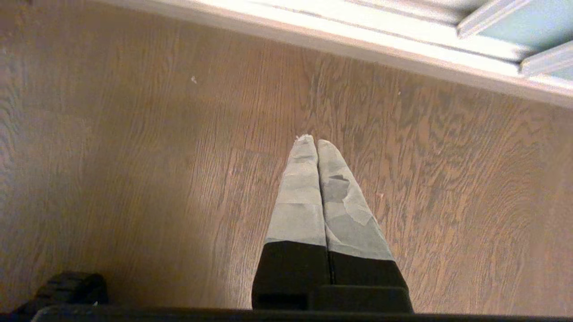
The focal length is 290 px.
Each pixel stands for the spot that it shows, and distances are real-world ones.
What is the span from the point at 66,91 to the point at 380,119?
619 mm

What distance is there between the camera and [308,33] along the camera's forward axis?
51.0 centimetres

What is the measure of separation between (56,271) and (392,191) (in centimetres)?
69.3

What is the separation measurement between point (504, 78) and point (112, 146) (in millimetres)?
761

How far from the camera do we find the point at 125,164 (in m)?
0.56

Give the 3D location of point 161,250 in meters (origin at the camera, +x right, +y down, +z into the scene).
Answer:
(-0.254, 0.177, 0.574)

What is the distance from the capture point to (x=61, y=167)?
557 millimetres

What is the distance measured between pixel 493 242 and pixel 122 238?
0.77 m

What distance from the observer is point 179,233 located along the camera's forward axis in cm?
57.5

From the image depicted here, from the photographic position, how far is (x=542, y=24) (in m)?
0.43

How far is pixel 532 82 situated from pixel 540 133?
0.476 feet

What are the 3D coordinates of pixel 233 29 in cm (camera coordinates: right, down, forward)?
(-10.6, -25.7, 55.7)

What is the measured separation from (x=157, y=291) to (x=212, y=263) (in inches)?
4.89

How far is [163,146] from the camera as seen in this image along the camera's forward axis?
1.857ft

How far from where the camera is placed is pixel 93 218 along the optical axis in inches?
22.20

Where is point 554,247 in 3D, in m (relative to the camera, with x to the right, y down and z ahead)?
(0.577, 0.188, 0.622)

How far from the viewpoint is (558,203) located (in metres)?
0.62

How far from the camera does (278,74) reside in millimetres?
571
